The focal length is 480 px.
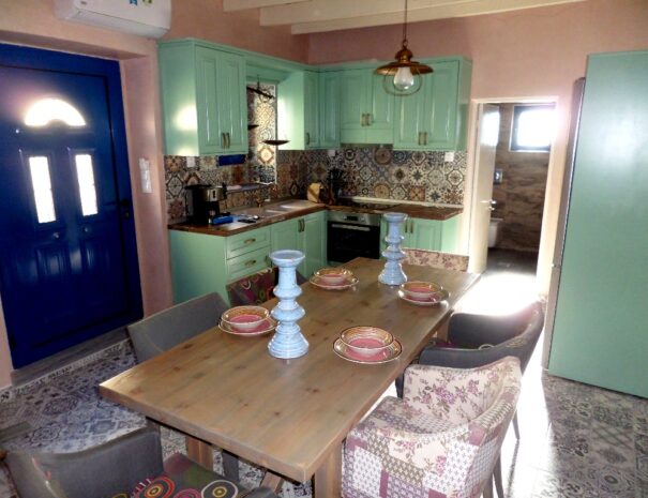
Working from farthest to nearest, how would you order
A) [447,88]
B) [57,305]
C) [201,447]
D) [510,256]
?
[510,256] > [447,88] > [57,305] > [201,447]

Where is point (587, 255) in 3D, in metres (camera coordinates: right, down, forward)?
(1.66, 0.04, 3.00)

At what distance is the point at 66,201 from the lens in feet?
11.4

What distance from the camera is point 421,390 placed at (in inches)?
79.0

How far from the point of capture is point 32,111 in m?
3.18

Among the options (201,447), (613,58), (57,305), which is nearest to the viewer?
(201,447)

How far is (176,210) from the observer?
402cm

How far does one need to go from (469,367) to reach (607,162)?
5.37ft

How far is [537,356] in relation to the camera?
3629 mm

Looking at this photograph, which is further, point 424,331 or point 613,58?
point 613,58

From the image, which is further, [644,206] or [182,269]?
[182,269]

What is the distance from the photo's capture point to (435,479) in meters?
1.47

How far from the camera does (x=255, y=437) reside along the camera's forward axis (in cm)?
140

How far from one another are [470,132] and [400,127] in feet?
2.39

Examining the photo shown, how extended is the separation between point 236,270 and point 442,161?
2.48 metres

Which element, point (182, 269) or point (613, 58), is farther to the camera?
point (182, 269)

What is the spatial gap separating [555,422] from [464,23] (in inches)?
146

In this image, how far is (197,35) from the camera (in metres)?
3.96

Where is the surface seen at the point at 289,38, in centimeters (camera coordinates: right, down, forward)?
(-37, -227, 512)

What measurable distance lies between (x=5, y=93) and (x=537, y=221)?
21.1ft

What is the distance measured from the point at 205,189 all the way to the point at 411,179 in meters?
2.28

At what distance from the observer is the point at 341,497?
1.74 metres

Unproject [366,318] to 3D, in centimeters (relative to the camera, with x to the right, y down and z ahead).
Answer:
(21, 33, 228)
